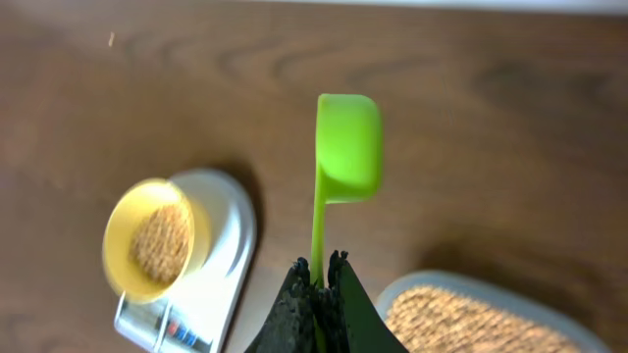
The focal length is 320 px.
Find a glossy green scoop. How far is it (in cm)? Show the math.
Location: (349, 137)
Opposite edges: (315, 190), (375, 192)
Size in pixels = sqrt((375 - 315)**2 + (192 - 190)**2) = 60 px
Physical size ~ 2.2 cm
Distance from the camera = focal length * physical size / size in pixels = 320 * 2.2 / 60 = 11.7 cm
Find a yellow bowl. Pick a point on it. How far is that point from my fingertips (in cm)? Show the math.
Where the fingertips would meet: at (310, 291), depth ~ 9.5 cm
Yellow bowl: at (153, 194), depth ~ 35.3 cm
Forward = object depth - fingertip depth = 35.3 - 9.5 = 25.8 cm
Right of the fingertips ~ -17.5 cm
Down from the fingertips ~ -1.3 cm
Total distance = sqrt(forward**2 + right**2 + down**2) = sqrt(25.8**2 + (-17.5)**2 + (-1.3)**2) = 31.2 cm
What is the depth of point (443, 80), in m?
0.346
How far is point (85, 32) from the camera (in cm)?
56.2
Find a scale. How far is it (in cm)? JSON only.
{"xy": [178, 324], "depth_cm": 36.7}
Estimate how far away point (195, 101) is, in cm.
45.0
